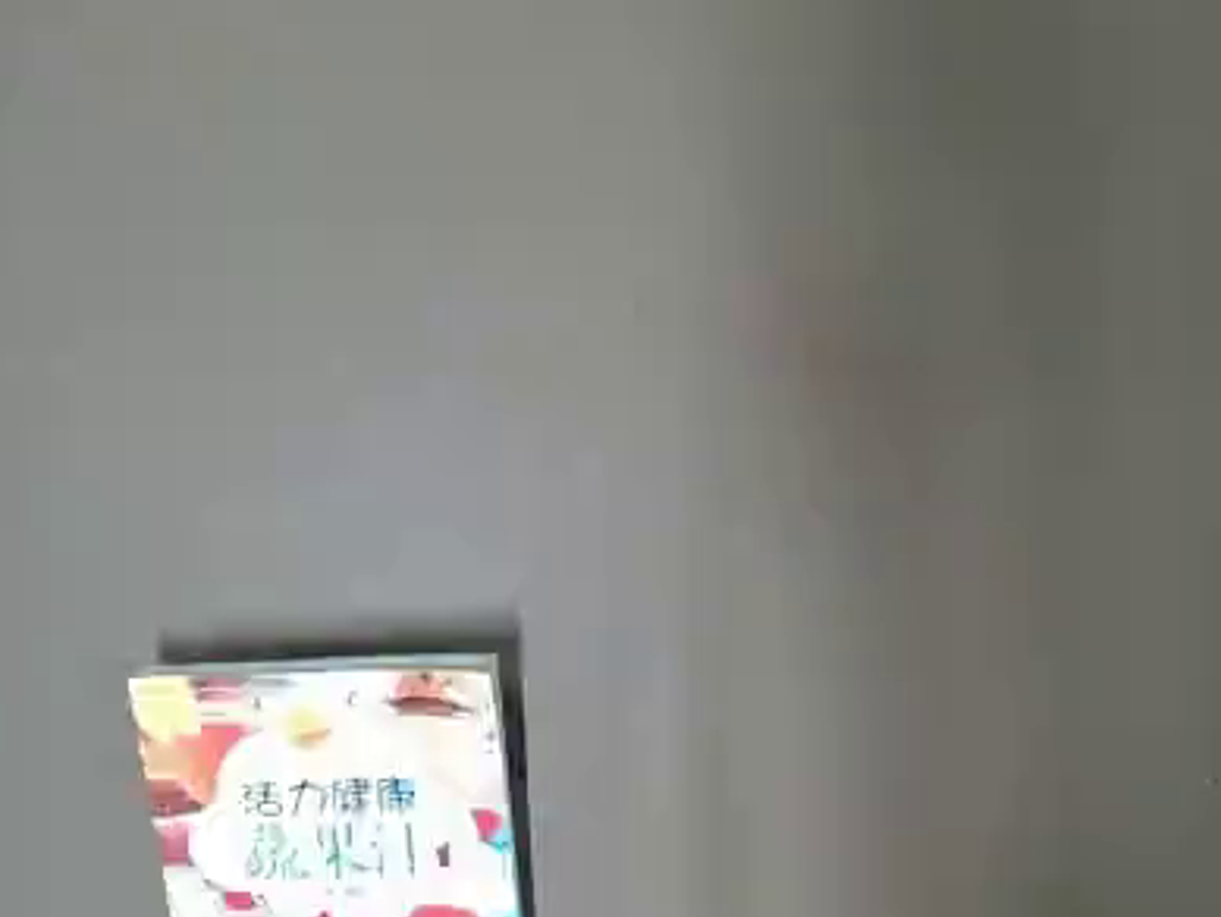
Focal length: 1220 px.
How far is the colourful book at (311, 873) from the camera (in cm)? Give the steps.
Actual span: about 17.8 cm
Edges: (166, 882), (529, 860)
Span in pixels = sqrt((529 - 166)^2 + (882 - 860)^2) = 364 px
Distance from the camera = focal length * actual span / span in pixels = 1220 * 17.8 / 364 = 59.7 cm
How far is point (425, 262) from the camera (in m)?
0.555
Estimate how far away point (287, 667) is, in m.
0.569
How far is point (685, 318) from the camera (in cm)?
56.6
